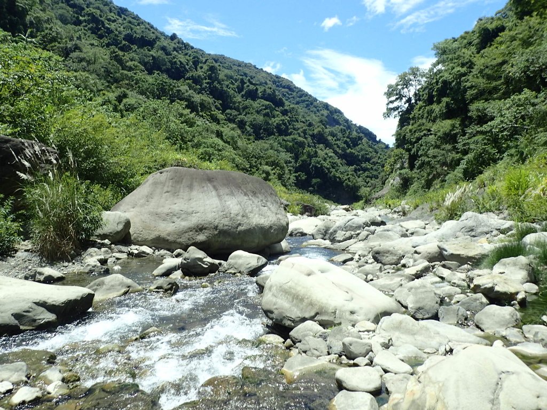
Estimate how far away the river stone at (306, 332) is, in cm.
394.3
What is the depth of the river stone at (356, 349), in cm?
336.3
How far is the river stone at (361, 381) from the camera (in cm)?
289.1
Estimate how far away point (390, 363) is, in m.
3.092
